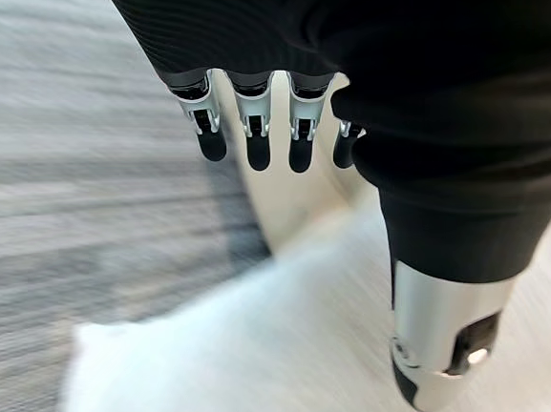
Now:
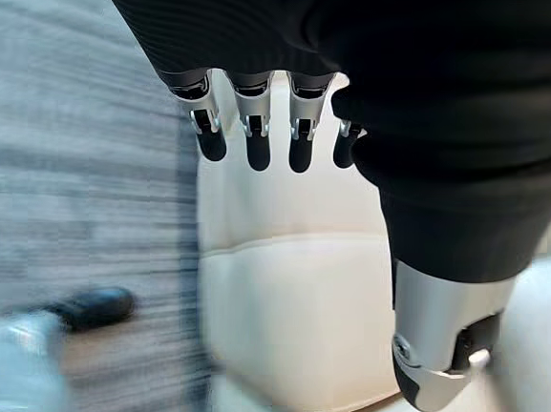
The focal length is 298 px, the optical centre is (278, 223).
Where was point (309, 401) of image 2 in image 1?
out of view
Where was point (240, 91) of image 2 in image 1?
on the gripper
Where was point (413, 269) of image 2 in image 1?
on the gripper
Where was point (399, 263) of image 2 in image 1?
on the gripper
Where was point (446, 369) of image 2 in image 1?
on the gripper
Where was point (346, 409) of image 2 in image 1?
out of view
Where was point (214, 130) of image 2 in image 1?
on the gripper
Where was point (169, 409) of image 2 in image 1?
out of view
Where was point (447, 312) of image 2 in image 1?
on the gripper
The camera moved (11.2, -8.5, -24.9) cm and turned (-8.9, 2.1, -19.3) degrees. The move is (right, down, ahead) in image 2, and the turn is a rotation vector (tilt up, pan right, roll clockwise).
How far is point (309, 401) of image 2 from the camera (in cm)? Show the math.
In image 1: out of view, so can't triangulate
Estimated depth ~ 32.2 cm
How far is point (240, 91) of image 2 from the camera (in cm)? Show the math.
In image 1: it moves with the camera, so can't triangulate
Estimated depth ~ 13.5 cm
